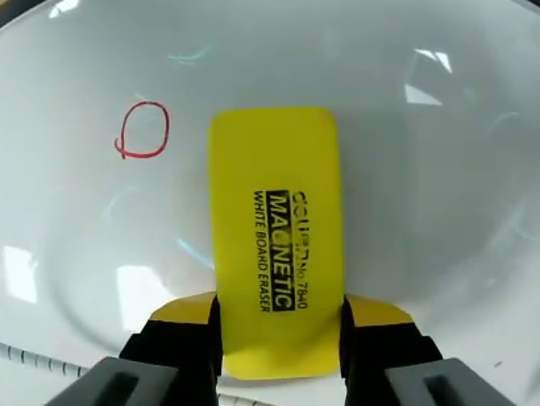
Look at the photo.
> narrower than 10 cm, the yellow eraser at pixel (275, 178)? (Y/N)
Y.
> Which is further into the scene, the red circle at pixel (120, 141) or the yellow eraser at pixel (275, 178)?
red circle
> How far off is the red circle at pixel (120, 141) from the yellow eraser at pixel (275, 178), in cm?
9.7
